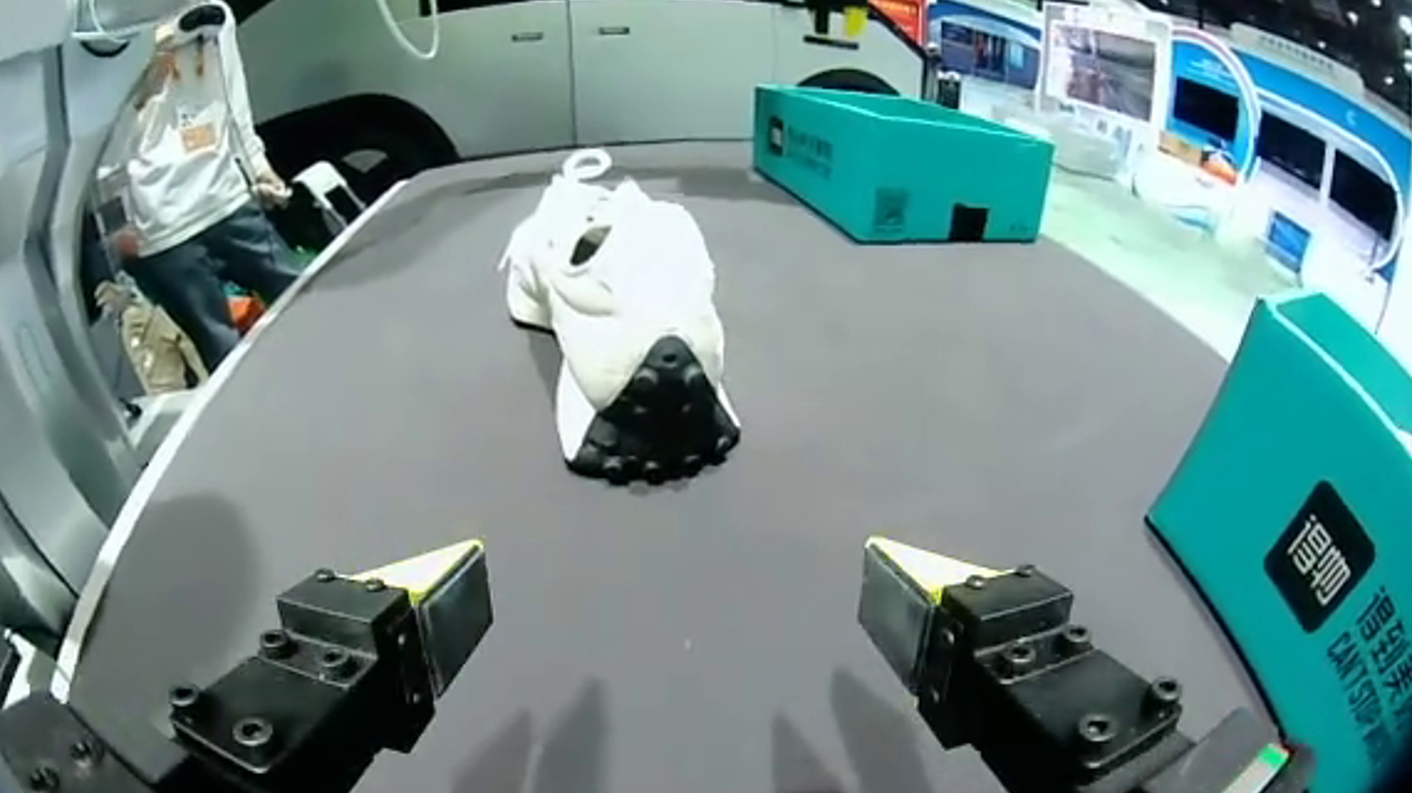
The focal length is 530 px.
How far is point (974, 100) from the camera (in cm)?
513.7
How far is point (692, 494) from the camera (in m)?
0.245
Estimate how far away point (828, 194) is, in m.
0.578
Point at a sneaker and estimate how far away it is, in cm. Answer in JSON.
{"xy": [620, 323], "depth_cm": 22.5}
